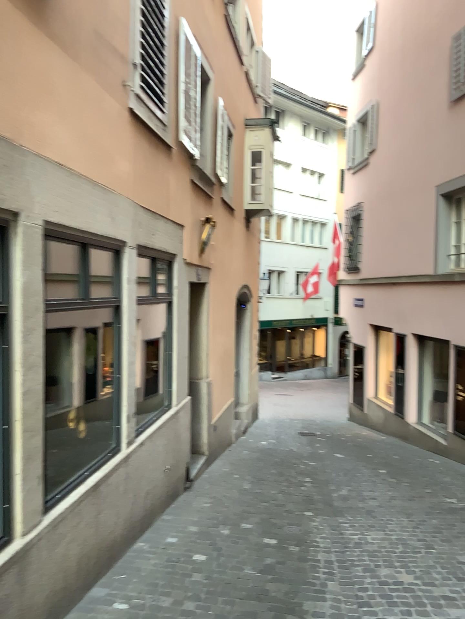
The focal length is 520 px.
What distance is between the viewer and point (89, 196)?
11.2 feet

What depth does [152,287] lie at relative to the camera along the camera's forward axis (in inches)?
188

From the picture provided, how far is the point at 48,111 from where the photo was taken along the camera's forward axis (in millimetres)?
2863

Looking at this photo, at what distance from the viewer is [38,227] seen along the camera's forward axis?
2773mm

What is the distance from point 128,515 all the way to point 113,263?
2006 mm

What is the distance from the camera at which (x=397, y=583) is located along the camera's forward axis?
3762 mm

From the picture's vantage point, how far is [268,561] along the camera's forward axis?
13.3ft

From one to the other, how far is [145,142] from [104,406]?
7.36 ft

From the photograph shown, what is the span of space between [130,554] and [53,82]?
3.39 m

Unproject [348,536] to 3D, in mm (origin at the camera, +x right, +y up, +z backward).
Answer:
(1008, -2007, -4543)

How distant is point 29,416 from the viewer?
273 centimetres

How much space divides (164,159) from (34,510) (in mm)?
3303

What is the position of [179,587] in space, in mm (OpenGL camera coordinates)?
(-372, -1923, -3564)

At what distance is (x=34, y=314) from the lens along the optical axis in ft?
8.88

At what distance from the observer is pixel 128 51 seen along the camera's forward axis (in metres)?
4.03

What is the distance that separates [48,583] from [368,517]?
3162mm

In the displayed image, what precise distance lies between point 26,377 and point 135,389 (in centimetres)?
180

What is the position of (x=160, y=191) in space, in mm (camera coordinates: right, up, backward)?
(-678, 1076, -4785)
